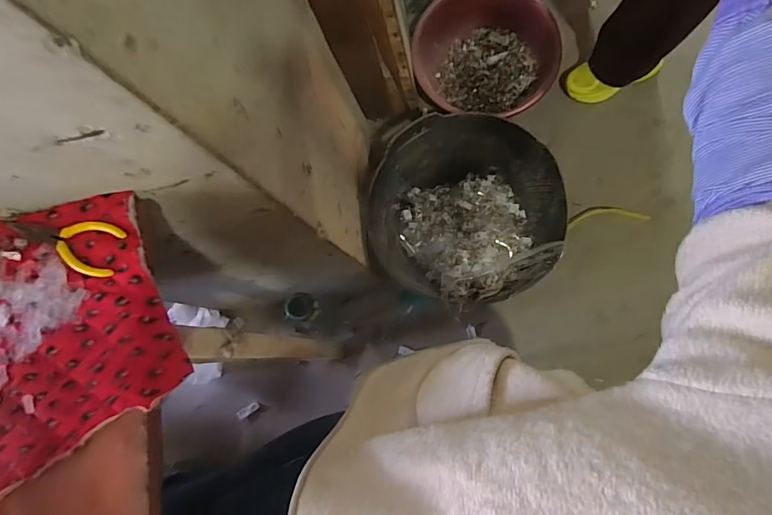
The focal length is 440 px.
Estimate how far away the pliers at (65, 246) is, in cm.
42.9
